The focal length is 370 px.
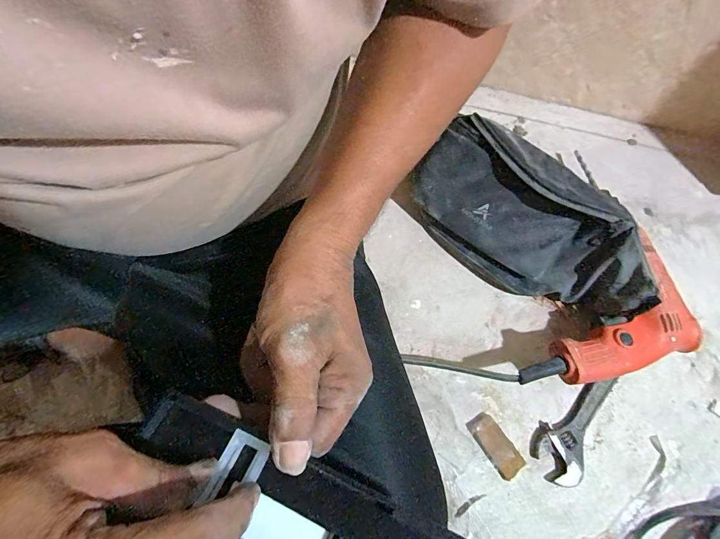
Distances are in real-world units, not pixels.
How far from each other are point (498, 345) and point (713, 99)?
460 millimetres

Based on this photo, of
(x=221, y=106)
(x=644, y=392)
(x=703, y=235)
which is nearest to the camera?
(x=221, y=106)

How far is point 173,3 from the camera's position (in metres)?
0.149

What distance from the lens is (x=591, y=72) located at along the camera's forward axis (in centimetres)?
52.4

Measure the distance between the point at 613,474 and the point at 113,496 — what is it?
458 mm

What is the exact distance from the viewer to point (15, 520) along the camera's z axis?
0.133m

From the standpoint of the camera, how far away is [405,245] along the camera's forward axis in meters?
0.502

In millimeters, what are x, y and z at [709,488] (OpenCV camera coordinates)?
(369, 232, 396)

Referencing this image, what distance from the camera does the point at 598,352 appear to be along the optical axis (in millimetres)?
387

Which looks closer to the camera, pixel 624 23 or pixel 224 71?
pixel 224 71

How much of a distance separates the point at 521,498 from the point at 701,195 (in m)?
0.495

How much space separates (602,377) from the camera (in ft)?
1.233

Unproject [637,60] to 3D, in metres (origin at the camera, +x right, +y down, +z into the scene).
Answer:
(0.368, -0.276, 0.496)

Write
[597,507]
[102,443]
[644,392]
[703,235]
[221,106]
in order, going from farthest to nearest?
1. [703,235]
2. [644,392]
3. [597,507]
4. [221,106]
5. [102,443]

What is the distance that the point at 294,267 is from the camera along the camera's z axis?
0.220 metres

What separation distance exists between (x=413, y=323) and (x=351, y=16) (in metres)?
0.342

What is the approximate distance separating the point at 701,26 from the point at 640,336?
377 millimetres

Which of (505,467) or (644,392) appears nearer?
(505,467)

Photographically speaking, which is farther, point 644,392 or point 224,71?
point 644,392

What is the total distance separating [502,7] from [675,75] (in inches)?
17.66

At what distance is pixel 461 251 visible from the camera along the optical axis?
481 mm

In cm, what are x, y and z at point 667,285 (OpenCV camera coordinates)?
(34.6, 1.9, 42.2)

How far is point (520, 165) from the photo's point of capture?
0.423 metres
